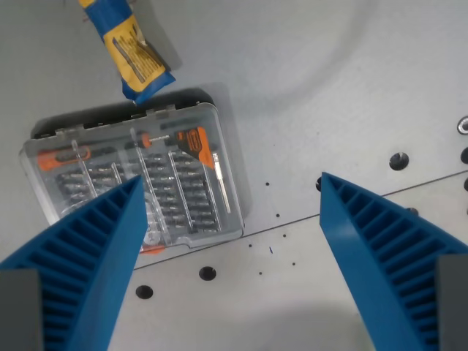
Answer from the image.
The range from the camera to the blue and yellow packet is 34.3 centimetres.
